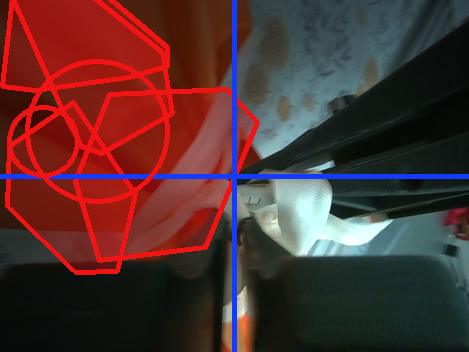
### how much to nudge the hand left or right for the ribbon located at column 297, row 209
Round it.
0.03 metres to the right, roughly.

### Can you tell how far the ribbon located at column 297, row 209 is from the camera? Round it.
Looks like 0.12 metres.

